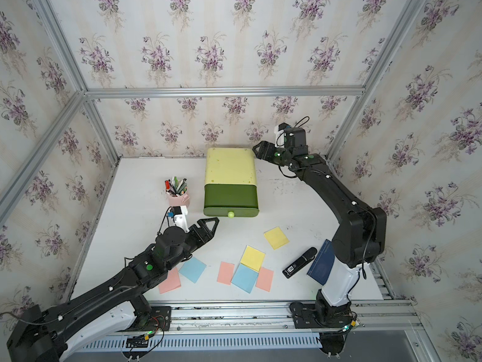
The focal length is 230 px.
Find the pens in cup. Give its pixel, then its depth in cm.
(174, 186), 98.2 cm
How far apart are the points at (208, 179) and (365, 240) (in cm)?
52.3
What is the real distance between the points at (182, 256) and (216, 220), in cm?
15.3
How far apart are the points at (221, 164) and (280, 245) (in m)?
0.41
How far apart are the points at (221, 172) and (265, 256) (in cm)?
36.9
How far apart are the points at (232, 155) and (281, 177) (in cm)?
35.8
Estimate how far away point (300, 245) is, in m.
0.92
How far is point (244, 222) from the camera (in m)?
0.99
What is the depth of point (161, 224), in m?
0.56
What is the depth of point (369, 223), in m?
0.53
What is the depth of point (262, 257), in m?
0.88
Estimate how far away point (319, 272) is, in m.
0.84
